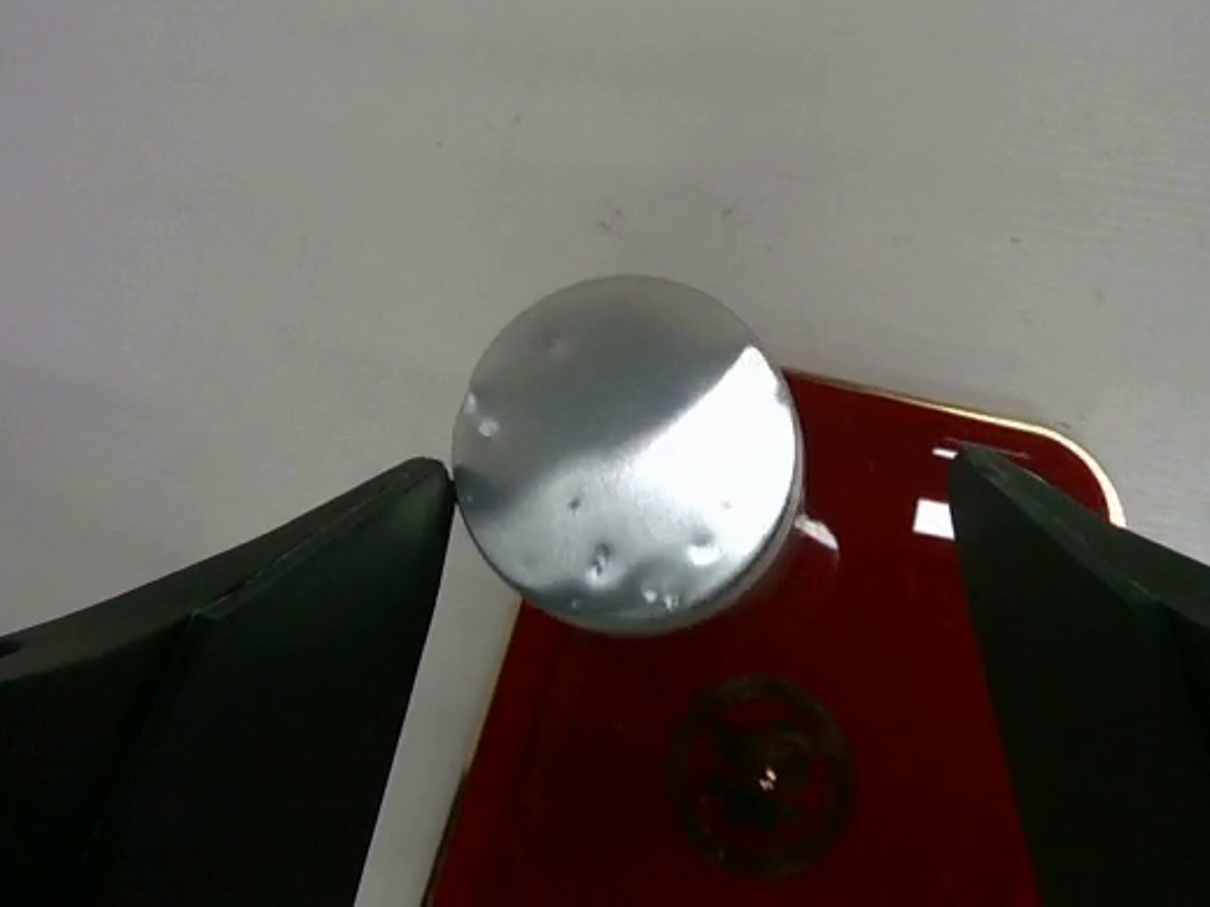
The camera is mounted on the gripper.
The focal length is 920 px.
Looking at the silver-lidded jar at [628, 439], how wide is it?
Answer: 5.8 cm
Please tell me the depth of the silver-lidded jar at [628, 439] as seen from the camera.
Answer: 14.9 cm
